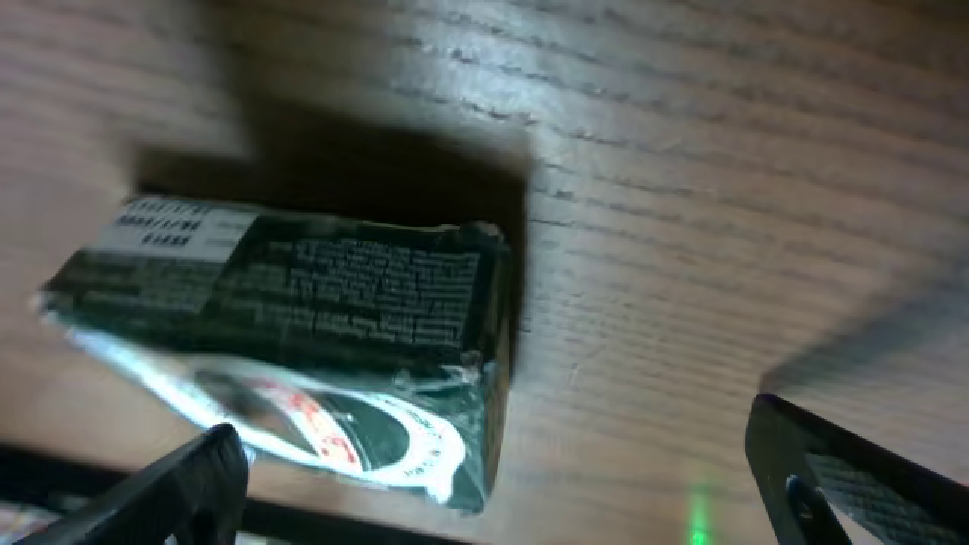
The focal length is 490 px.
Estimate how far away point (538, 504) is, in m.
0.196
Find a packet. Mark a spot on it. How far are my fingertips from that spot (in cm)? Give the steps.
Where the fingertips would meet: pixel (479, 450), depth ≈ 9.5 cm
Packet: pixel (303, 341), depth ≈ 6.3 cm
Ahead = object depth − fingertip depth = 6.3 − 9.5 = -3.2 cm
Right of the fingertips ≈ -2.3 cm
Down from the fingertips ≈ -2.6 cm
Total distance = √(ahead² + right² + down²) = √((-3.2)² + (-2.3)² + (-2.6)²) = 4.7 cm
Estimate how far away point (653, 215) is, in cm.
6.7
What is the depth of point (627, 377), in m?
0.103
